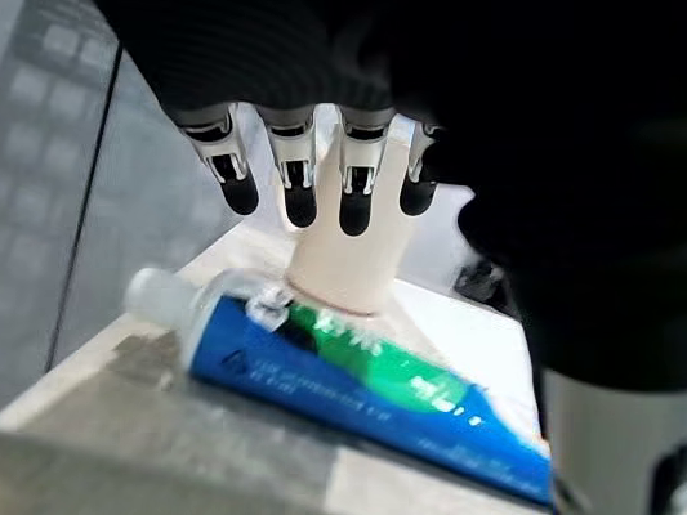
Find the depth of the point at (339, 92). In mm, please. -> around 83 mm
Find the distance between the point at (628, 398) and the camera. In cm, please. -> around 7.3 cm
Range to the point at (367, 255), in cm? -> around 33.0 cm
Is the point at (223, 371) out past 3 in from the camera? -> yes
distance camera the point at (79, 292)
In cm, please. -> around 59.1 cm
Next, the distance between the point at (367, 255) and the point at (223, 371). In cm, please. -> around 18.3 cm
